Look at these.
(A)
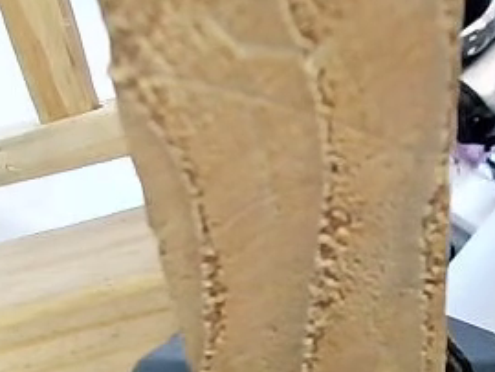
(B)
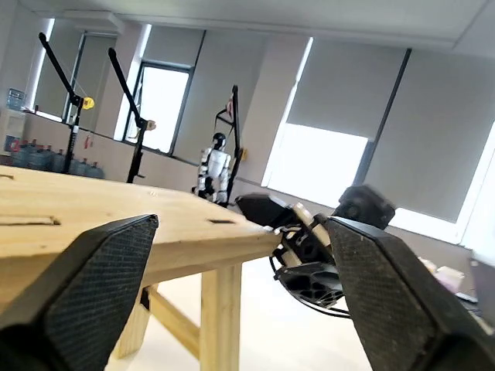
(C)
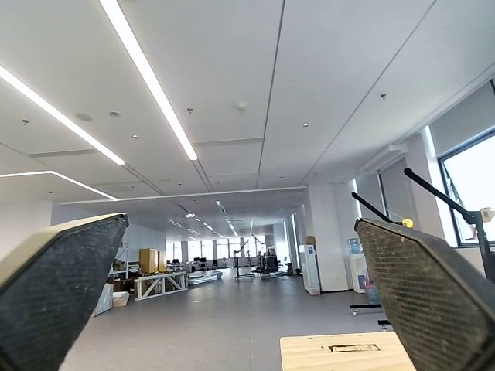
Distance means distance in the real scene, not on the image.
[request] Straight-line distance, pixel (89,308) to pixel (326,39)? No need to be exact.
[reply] about 242 centimeters
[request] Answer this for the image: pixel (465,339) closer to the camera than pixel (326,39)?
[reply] yes
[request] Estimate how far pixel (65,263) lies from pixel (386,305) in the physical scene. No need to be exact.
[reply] about 10 centimeters
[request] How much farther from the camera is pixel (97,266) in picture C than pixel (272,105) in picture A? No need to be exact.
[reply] 2 centimeters
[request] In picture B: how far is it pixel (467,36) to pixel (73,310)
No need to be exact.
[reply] about 258 centimeters
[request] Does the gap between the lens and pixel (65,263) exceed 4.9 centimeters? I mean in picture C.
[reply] yes
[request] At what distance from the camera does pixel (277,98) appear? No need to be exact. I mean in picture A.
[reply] about 6 centimeters
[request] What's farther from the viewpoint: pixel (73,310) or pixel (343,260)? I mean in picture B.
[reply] pixel (343,260)
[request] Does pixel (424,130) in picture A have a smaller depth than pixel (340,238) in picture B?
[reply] yes
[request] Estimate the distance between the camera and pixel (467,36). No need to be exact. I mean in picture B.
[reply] about 165 centimeters
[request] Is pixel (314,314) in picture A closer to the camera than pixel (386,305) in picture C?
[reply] yes
